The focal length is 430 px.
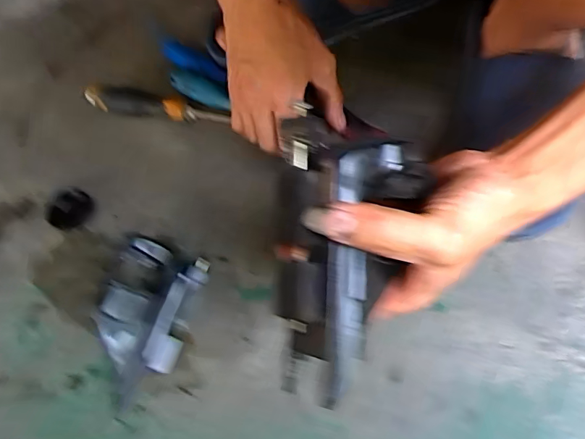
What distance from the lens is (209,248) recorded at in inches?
17.29

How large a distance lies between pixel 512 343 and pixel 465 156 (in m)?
0.19

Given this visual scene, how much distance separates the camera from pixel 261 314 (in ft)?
1.32

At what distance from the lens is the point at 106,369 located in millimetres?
413

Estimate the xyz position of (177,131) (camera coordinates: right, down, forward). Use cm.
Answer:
(-13.1, -10.0, 50.5)

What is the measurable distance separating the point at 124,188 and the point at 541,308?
0.43 metres

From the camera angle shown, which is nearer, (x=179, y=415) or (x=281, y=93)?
(x=281, y=93)

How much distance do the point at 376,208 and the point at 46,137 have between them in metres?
0.44

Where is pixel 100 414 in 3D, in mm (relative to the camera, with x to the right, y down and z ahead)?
(-172, 175, 405)

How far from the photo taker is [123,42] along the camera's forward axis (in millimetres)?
557

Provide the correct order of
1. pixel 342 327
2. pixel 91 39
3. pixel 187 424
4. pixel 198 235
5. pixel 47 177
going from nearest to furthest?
pixel 342 327, pixel 187 424, pixel 198 235, pixel 47 177, pixel 91 39

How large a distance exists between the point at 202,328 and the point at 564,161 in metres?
0.32

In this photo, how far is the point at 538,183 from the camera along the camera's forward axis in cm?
23.2

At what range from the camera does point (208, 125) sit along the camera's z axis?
490 mm

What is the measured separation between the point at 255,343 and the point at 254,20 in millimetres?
272

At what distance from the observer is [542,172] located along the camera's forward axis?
23.4 cm

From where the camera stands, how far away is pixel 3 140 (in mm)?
530

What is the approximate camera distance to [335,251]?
0.23 m

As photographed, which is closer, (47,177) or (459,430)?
(459,430)

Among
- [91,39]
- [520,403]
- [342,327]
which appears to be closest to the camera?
[342,327]

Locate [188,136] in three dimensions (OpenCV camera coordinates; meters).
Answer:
(-0.117, -0.094, 0.501)

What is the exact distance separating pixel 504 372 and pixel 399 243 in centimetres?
22.1

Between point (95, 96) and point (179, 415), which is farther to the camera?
point (95, 96)
